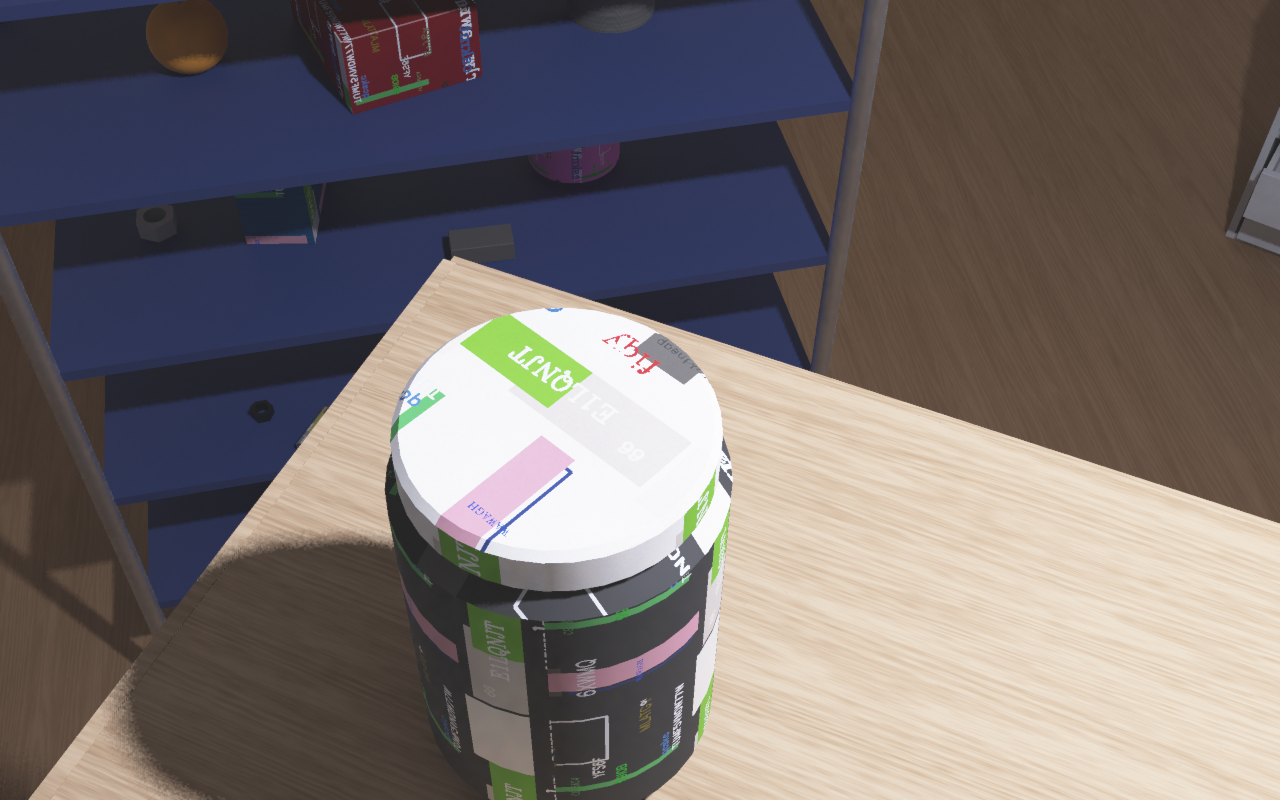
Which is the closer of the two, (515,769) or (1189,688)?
(515,769)

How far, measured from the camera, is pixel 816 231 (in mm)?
1341

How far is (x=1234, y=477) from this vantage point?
1.833m

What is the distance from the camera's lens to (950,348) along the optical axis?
197.2 centimetres

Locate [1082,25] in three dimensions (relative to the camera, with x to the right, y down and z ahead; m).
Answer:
(0.742, -0.628, 2.462)

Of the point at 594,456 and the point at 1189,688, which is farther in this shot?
the point at 1189,688

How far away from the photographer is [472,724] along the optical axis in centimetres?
38.1

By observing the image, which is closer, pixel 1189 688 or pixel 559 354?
pixel 559 354

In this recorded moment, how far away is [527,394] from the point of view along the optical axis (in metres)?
0.349

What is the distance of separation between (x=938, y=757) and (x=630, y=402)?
15.8 centimetres

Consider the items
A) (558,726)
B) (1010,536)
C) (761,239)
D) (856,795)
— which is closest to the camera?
(558,726)

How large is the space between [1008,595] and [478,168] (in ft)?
3.303

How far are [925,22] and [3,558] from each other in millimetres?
1648

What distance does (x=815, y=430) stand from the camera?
0.509 metres

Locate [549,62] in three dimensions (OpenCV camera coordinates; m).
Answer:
(-0.075, -0.280, 1.218)

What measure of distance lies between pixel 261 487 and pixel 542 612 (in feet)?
4.273

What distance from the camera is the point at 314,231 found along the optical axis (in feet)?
4.325

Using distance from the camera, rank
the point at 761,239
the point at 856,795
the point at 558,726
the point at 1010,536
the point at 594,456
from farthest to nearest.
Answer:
the point at 761,239 > the point at 1010,536 > the point at 856,795 > the point at 558,726 > the point at 594,456

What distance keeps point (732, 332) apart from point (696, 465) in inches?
45.87

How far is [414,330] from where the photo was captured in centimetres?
53.8

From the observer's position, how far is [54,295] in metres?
1.276

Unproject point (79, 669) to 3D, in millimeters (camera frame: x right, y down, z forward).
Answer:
(-624, 300, 1636)

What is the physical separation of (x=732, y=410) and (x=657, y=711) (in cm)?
15.8
